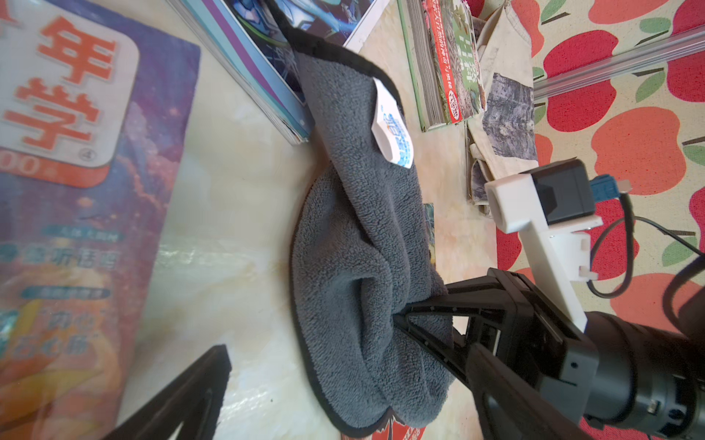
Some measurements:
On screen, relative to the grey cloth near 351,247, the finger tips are lower.
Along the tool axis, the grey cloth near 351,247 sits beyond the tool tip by 58 mm.
